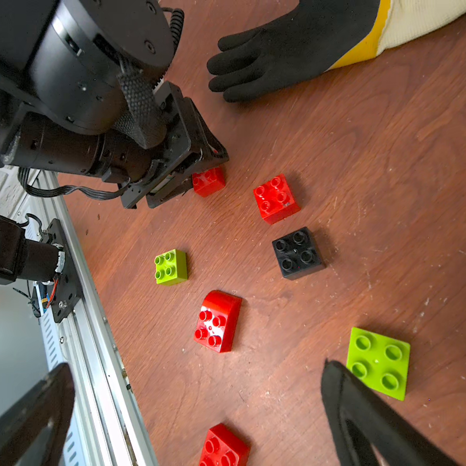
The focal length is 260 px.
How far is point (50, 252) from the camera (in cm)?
44.2
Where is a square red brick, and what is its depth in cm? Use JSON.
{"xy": [276, 200], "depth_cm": 23.5}
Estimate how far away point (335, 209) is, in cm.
22.1
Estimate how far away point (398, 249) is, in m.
0.19
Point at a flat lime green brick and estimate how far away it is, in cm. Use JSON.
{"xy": [379, 364], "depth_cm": 16.3}
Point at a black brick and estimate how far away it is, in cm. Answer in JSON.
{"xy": [298, 252], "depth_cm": 21.3}
